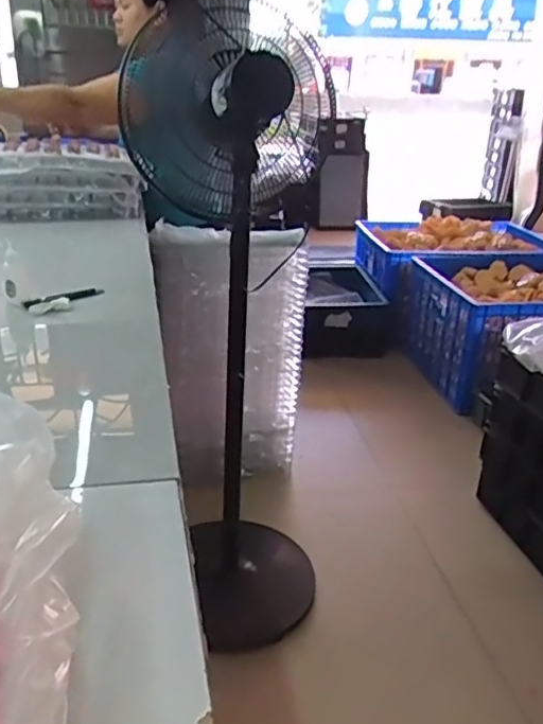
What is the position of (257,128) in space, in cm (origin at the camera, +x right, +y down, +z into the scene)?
(-2.6, -42.3, 114.7)

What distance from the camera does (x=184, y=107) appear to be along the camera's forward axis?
114.6 cm

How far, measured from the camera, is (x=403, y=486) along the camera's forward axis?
1.920 meters

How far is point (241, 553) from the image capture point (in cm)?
148.4

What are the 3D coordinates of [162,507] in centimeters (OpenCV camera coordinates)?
(-8.7, 11.6, 50.3)

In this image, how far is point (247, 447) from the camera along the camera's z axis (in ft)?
5.902

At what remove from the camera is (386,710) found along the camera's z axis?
1207 millimetres

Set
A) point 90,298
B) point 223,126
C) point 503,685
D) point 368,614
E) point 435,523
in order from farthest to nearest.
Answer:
point 435,523
point 368,614
point 503,685
point 223,126
point 90,298

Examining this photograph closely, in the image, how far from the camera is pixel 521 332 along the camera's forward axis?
1601 mm

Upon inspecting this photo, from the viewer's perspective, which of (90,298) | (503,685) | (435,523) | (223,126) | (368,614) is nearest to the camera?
(90,298)

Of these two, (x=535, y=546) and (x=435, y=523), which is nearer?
(x=535, y=546)

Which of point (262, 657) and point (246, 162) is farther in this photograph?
point (262, 657)

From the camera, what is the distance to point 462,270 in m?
2.693

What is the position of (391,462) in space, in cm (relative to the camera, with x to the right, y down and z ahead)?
(38.3, 32.1, 202.1)

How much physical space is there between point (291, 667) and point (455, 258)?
77.69 inches

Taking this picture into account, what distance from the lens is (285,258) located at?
1.630 meters

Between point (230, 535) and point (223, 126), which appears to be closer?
point (223, 126)

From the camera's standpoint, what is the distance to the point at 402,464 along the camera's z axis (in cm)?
201.1

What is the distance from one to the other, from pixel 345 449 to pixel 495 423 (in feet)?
1.630

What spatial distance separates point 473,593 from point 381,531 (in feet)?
0.965

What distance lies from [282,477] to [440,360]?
87.7 cm

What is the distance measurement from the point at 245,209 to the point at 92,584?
35.82 inches

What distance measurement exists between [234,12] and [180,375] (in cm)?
88.2
